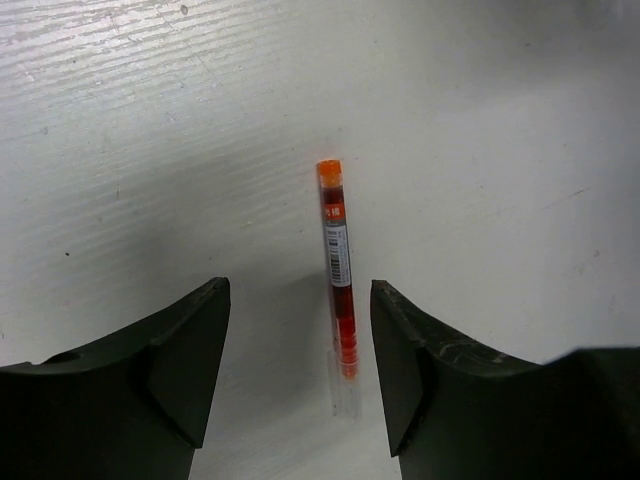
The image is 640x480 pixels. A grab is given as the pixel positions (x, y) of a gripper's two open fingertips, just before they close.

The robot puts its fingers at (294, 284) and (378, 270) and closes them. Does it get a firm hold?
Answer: Yes

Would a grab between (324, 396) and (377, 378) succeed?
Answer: No

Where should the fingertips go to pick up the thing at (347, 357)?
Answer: [[309, 298], [369, 280]]

